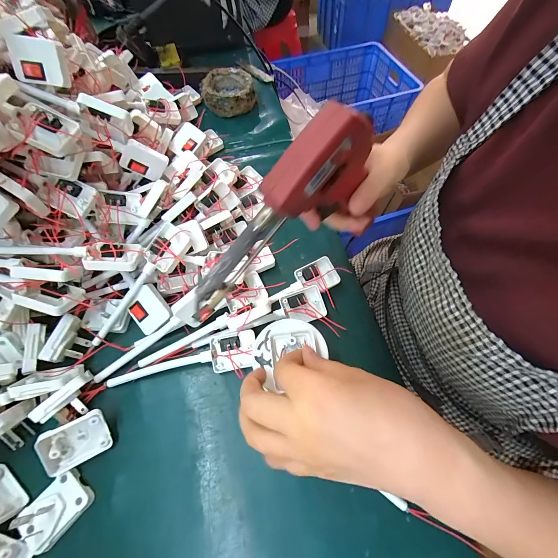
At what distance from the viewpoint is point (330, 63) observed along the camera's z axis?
1252 mm

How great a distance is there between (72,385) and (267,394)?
0.674 feet

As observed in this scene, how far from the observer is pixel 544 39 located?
0.179m

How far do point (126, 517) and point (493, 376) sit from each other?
0.321 m

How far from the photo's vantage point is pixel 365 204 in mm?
228

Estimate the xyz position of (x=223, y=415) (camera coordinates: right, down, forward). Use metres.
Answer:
(-0.055, 0.136, 0.299)

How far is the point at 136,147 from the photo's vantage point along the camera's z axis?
339 millimetres

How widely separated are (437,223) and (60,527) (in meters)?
0.391

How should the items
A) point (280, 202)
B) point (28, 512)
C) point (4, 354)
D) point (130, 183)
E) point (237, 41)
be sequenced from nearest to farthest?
point (280, 202), point (28, 512), point (4, 354), point (130, 183), point (237, 41)

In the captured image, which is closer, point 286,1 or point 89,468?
point 89,468

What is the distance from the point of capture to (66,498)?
0.863ft

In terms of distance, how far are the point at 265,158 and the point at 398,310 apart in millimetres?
305

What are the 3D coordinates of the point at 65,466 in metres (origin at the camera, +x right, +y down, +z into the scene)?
(-0.186, 0.163, 0.272)

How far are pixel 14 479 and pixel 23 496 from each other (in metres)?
0.018

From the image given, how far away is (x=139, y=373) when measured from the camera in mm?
308

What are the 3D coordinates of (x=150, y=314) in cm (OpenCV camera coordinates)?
(-14.0, 3.8, 32.7)

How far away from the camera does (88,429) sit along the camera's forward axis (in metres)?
0.282

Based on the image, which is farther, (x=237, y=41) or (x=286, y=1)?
(x=286, y=1)

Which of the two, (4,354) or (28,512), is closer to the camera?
(28,512)

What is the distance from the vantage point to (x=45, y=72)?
29.1 centimetres

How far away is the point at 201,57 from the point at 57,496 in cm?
71.6

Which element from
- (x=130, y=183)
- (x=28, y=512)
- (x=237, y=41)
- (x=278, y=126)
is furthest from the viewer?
(x=237, y=41)

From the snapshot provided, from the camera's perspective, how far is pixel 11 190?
0.280 metres
